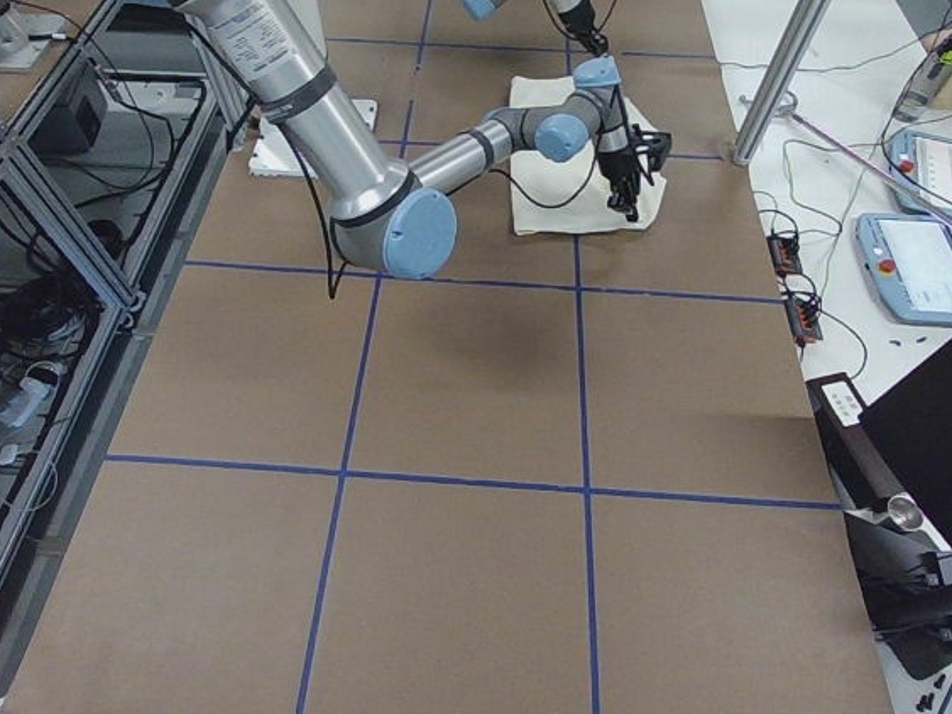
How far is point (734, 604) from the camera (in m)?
0.914
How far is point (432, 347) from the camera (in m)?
1.162
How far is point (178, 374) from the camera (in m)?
1.129
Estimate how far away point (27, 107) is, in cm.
162.1
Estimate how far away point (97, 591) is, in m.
0.926
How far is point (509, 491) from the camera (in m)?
1.007
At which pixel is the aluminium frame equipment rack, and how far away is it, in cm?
(56, 242), 181.7 cm
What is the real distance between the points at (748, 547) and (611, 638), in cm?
25.8
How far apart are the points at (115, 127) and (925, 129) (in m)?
2.870
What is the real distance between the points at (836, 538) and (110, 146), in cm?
276.5
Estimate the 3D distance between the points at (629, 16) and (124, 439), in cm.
167.1
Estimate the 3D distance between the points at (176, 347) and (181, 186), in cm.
155.1
